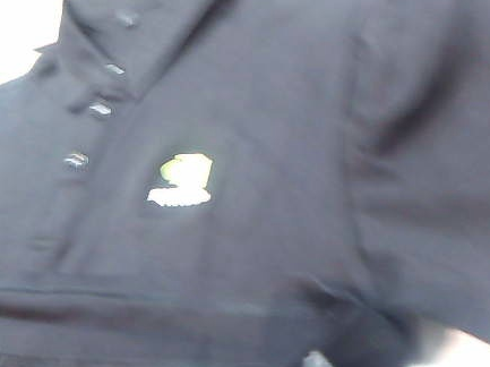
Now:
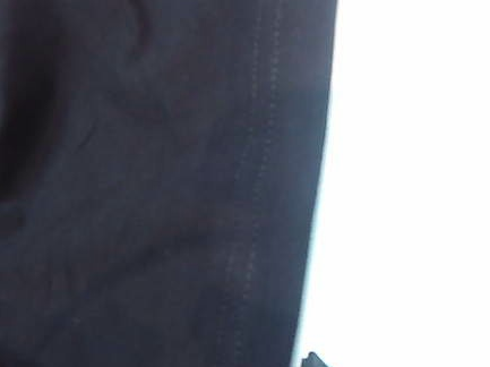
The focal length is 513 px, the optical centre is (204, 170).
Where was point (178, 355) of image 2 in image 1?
out of view
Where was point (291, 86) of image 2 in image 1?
out of view
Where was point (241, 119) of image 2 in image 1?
out of view
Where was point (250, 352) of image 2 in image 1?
out of view
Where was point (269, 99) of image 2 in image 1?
out of view
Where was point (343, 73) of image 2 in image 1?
out of view
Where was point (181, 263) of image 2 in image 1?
out of view
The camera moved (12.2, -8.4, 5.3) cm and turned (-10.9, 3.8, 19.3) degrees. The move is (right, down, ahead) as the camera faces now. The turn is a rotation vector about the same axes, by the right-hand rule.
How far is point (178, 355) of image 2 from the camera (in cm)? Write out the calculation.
In image 1: out of view, so can't triangulate
Depth ≈ 13.3 cm
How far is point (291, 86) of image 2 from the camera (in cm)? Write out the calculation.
In image 1: out of view, so can't triangulate
Depth ≈ 12.6 cm
